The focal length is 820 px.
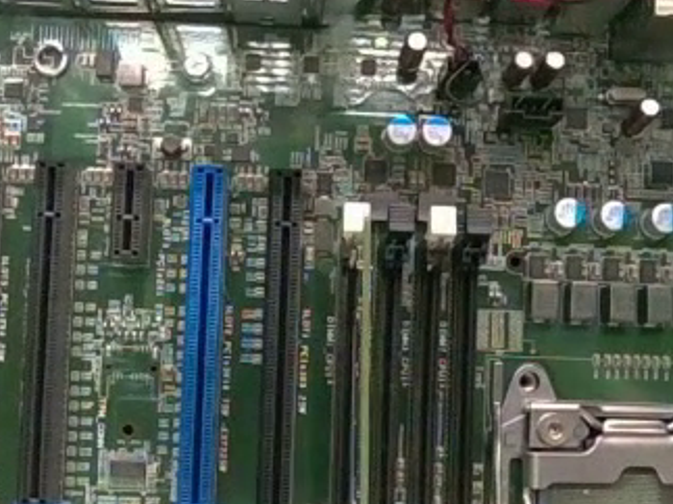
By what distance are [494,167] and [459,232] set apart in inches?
1.01

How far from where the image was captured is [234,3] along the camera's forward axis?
22.5 cm

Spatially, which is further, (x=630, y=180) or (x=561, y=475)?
(x=630, y=180)

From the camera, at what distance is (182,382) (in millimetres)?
214

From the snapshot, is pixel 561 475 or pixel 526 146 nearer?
pixel 561 475

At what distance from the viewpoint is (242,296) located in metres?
0.224

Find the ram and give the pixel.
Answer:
(365, 457)

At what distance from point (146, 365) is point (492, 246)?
0.328 feet

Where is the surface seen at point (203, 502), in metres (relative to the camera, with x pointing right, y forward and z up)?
(-0.034, 0.205, -0.065)

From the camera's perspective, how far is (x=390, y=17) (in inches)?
9.39

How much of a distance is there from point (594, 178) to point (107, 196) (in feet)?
0.443

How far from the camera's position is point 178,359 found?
0.723 ft

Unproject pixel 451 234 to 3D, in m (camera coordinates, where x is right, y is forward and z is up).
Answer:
(0.029, 0.208, 0.004)

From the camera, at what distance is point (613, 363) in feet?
0.739

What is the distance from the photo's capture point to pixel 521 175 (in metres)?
0.233

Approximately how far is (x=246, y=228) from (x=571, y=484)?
11.2 cm

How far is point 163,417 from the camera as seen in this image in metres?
0.217
